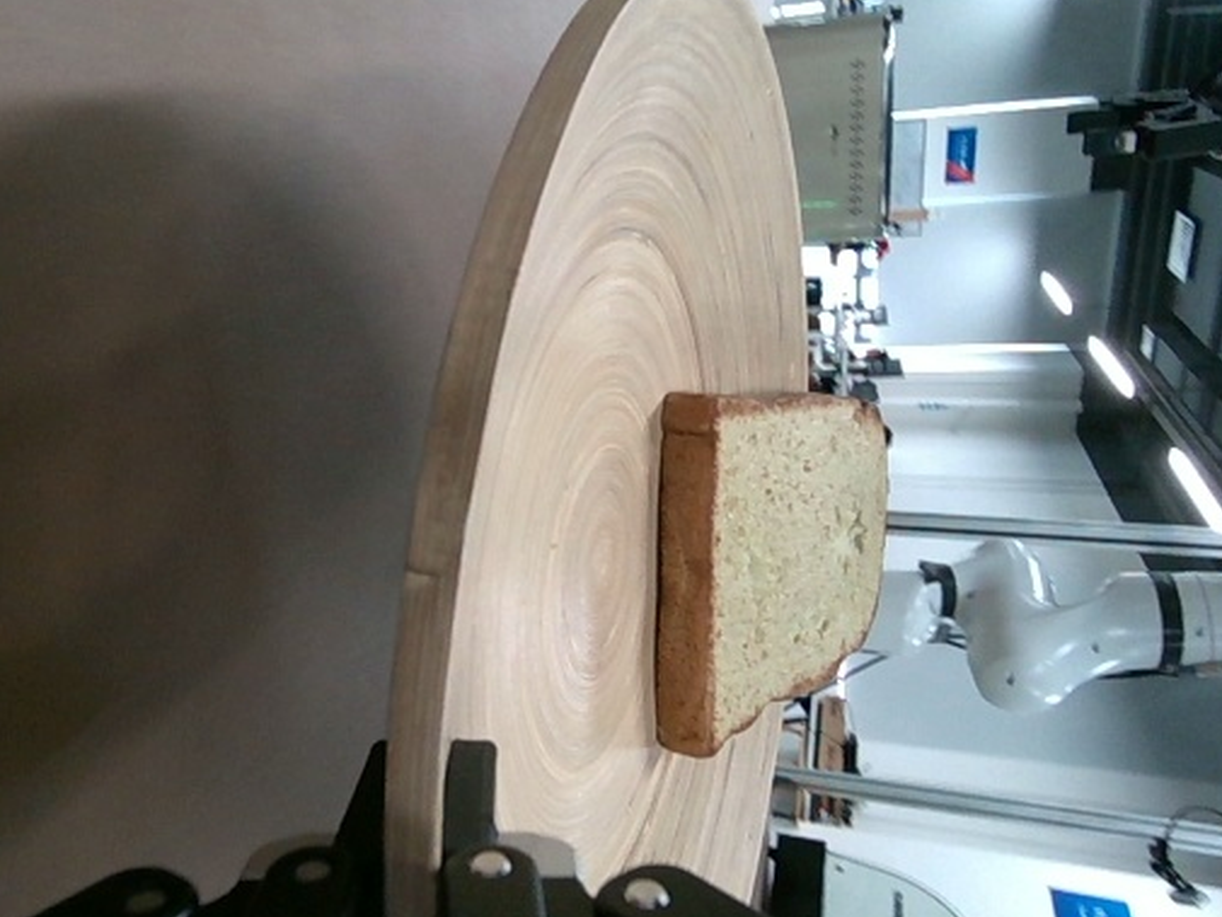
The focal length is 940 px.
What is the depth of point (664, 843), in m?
0.296
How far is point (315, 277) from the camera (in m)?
0.277
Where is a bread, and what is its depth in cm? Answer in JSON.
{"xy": [775, 485], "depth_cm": 30.4}
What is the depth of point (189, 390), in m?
0.225
